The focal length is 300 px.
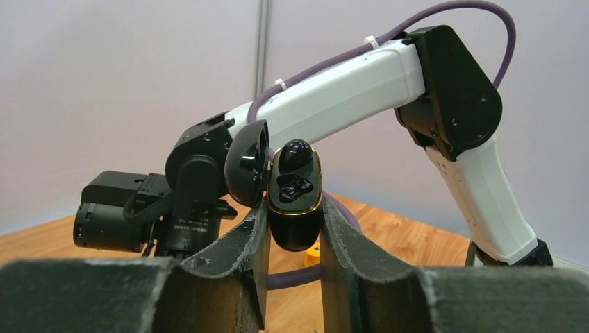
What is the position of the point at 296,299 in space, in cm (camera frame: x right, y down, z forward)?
(-0.6, 19.9, 45.9)

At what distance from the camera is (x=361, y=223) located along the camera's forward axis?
71.5 cm

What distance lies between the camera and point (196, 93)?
32.15 inches

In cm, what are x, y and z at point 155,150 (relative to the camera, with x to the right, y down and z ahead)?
(-36.6, -4.7, 76.0)

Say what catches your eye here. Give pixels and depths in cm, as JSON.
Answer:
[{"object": "open charging case", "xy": [295, 194], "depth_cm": 11.9}]

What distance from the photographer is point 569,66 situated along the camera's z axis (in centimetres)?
58.3

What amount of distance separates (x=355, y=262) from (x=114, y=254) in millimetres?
64

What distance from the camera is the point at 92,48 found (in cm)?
58.9

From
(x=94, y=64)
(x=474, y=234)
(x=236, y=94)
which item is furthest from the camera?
(x=236, y=94)

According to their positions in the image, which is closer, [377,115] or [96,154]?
[96,154]

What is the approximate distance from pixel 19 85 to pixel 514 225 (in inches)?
31.21

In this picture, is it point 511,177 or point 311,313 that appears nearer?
point 311,313

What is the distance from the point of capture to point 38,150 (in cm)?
55.9

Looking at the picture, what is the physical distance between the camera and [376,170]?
838mm

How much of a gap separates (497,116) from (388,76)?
0.115 m

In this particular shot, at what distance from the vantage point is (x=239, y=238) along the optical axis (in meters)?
0.089

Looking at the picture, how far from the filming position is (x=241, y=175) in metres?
0.111

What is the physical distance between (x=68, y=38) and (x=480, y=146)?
2.304 ft
